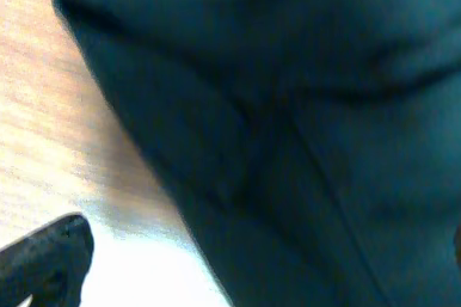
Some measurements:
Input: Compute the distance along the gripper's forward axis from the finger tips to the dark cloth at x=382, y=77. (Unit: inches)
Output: Something like 3.9 inches.
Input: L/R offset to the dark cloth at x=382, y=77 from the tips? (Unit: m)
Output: Estimate: 0.052 metres right.
